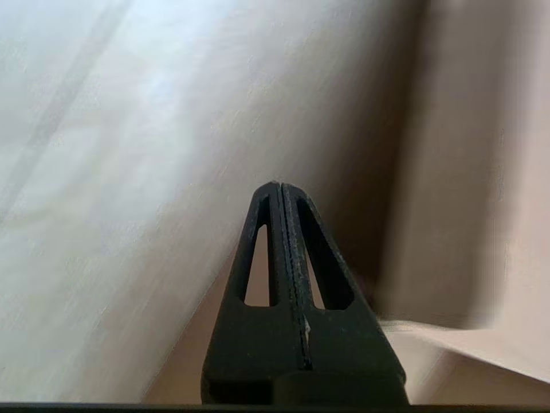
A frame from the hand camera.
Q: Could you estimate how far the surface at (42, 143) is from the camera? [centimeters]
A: 20.3 centimeters, roughly.
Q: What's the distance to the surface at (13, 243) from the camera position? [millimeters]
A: 210 millimeters or so.
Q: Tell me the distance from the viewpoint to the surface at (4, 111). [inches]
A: It's 7.5 inches away.
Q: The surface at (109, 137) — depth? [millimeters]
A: Roughly 222 millimeters.
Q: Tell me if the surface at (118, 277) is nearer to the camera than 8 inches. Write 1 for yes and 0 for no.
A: 0
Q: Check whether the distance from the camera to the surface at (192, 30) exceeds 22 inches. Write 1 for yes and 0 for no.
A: 0
